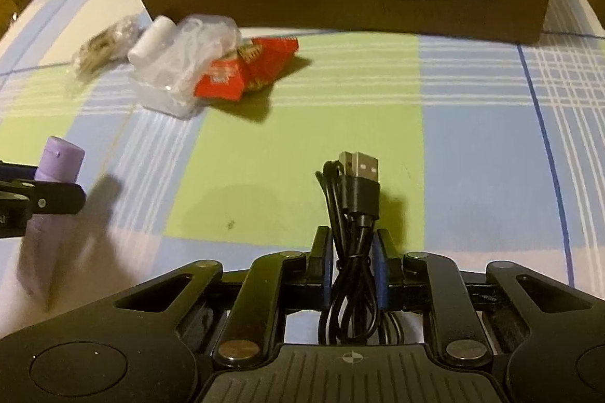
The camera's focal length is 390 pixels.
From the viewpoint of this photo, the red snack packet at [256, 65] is 25.6 cm away.
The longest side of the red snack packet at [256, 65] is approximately 8.0 cm.
